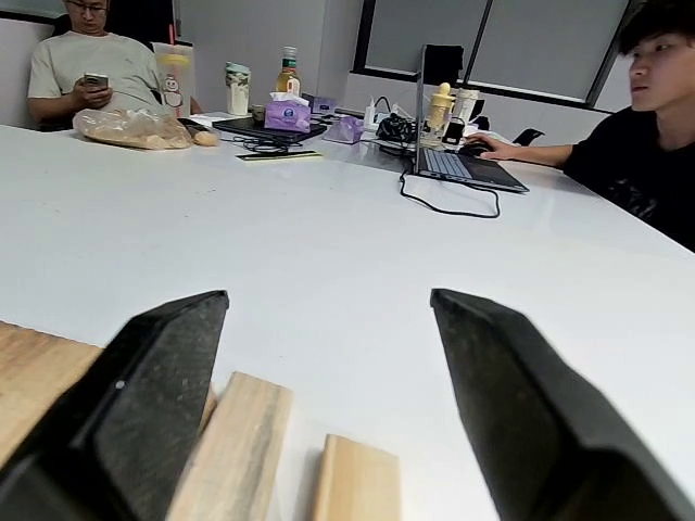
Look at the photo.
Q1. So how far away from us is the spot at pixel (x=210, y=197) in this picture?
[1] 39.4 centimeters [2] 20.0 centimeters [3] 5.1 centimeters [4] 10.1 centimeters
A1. 1

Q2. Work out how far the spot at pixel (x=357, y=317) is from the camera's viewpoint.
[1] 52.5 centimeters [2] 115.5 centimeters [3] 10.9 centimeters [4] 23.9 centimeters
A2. 4

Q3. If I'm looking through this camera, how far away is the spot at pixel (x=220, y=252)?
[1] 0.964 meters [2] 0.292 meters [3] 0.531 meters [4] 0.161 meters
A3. 2

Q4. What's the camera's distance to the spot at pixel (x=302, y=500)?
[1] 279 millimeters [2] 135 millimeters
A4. 2

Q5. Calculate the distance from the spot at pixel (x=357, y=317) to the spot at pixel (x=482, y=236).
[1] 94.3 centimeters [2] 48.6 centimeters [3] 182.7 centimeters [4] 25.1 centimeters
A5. 4

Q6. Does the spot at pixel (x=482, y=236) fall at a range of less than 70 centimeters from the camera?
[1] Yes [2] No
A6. 1

